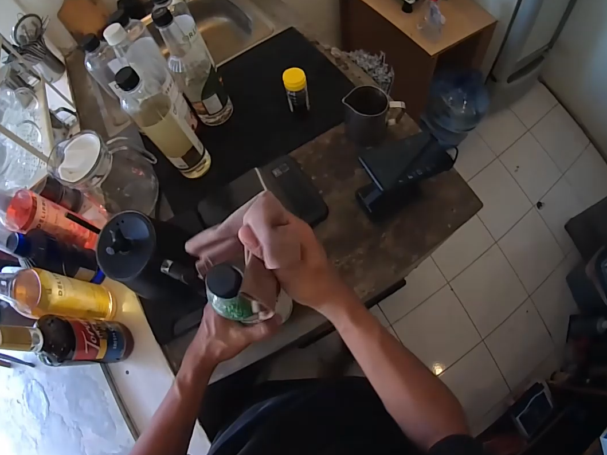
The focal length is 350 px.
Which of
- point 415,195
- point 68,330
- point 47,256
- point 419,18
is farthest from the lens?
point 419,18

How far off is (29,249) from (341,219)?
513mm

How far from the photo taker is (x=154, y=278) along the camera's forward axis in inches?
21.01

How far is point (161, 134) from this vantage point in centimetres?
49.7

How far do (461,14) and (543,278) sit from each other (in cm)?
108.4

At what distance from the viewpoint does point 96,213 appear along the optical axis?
621 mm

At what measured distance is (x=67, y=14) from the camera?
26.53 inches

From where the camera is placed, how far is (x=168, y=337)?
0.542 metres

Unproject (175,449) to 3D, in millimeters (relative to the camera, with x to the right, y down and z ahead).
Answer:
(-143, 276, 347)

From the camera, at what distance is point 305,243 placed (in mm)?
342

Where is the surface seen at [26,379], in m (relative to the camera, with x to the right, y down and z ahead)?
(-1.432, 0.870, 1.322)

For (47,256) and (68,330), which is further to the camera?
(47,256)

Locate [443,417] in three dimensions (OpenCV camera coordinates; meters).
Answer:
(0.164, 0.211, 0.331)

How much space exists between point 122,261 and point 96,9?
79.5cm

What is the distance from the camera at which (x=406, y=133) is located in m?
0.637

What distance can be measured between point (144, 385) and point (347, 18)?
1432 mm

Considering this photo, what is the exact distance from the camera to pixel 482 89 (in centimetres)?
111.1

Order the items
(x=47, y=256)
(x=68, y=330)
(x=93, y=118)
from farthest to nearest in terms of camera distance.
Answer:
(x=93, y=118) → (x=47, y=256) → (x=68, y=330)

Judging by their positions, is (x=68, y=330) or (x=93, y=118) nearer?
(x=68, y=330)

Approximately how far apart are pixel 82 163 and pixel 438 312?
4.233ft

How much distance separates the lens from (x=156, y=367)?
0.528 m

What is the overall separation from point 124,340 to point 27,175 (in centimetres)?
34.3
